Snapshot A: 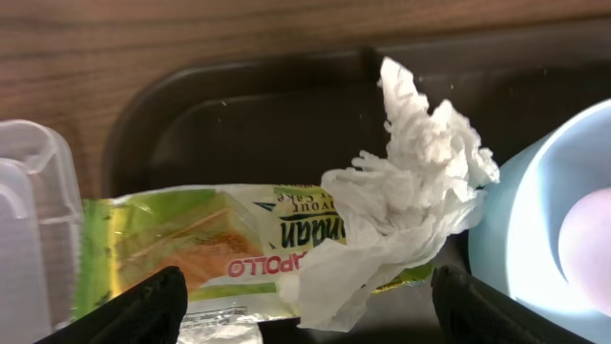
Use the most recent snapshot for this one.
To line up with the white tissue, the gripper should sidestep right.
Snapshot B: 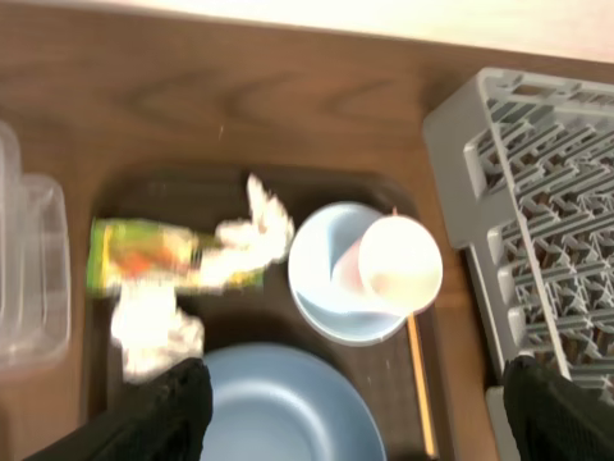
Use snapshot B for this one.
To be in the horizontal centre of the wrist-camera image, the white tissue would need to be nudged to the right.
